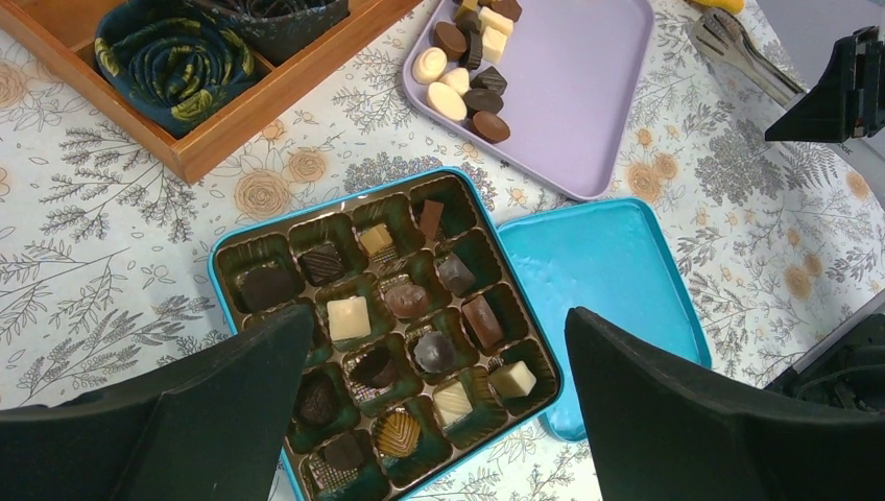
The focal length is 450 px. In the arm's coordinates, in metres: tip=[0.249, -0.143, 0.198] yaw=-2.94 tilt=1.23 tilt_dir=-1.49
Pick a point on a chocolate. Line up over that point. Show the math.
Chocolate: at (320, 261)
Going straight down, the gripper lands at: (364, 358)
Error right in the picture ~ -0.032 m
Error up in the picture ~ 0.062 m
Picture right, in the arm's axes = (cos(yaw), sin(yaw)) = (cos(-2.94), sin(-2.94)) = (-0.980, -0.200)
Picture up, in the arm's axes = (-sin(yaw), cos(yaw)) = (0.200, -0.980)
Move = error right * picture right + error up * picture up = -0.032 * (-0.980, -0.200) + 0.062 * (0.200, -0.980) = (0.044, -0.054) m
New position = tip + move = (0.249, -0.143) + (0.044, -0.054) = (0.293, -0.197) m
Distance to move = sqrt(0.044**2 + (-0.054)**2) = 0.070 m
Lined up already (within 0.02 m)? 0.070 >= 0.02, so no
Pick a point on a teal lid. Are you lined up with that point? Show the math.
Teal lid: at (588, 253)
Going straight down, the gripper lands at: (364, 358)
Error right in the picture ~ 0.202 m
Error up in the picture ~ 0.105 m
Picture right, in the arm's axes = (cos(yaw), sin(yaw)) = (cos(-2.94), sin(-2.94)) = (-0.980, -0.200)
Picture up, in the arm's axes = (-sin(yaw), cos(yaw)) = (0.200, -0.980)
Move = error right * picture right + error up * picture up = 0.202 * (-0.980, -0.200) + 0.105 * (0.200, -0.980) = (-0.177, -0.143) m
New position = tip + move = (0.249, -0.143) + (-0.177, -0.143) = (0.072, -0.286) m
Distance to move = sqrt((-0.177)**2 + (-0.143)**2) = 0.228 m
Lined up (within 0.02 m)? 0.228 >= 0.02, so no
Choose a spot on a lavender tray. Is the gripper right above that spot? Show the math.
Lavender tray: at (570, 65)
Going straight down, the gripper lands at: (364, 358)
Error right in the picture ~ 0.201 m
Error up in the picture ~ 0.311 m
Picture right, in the arm's axes = (cos(yaw), sin(yaw)) = (cos(-2.94), sin(-2.94)) = (-0.980, -0.200)
Picture up, in the arm's axes = (-sin(yaw), cos(yaw)) = (0.200, -0.980)
Move = error right * picture right + error up * picture up = 0.201 * (-0.980, -0.200) + 0.311 * (0.200, -0.980) = (-0.135, -0.345) m
New position = tip + move = (0.249, -0.143) + (-0.135, -0.345) = (0.114, -0.488) m
Distance to move = sqrt((-0.135)**2 + (-0.345)**2) = 0.370 m
Lined up (within 0.02 m)? 0.370 >= 0.02, so no
